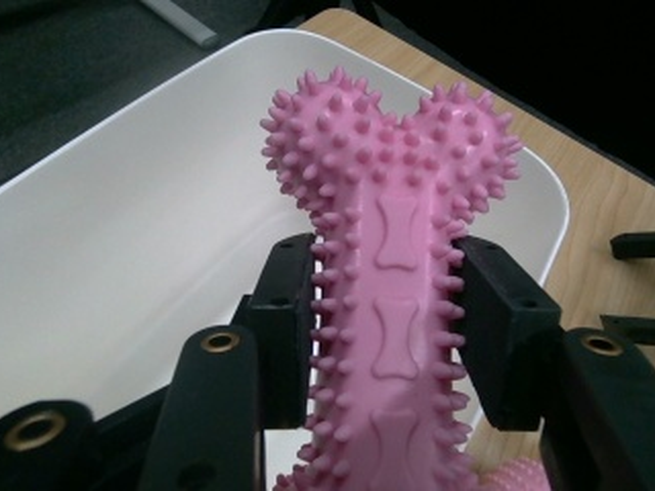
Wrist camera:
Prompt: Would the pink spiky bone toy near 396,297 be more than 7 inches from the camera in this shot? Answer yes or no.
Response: no

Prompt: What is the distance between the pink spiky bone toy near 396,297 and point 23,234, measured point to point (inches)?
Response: ~7 inches

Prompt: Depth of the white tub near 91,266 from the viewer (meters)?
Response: 0.23 meters from the camera.

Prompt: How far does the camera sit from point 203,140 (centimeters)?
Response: Its depth is about 25 centimeters.

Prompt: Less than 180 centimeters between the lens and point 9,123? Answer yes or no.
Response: yes

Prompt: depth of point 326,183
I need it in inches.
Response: About 4 inches from the camera.

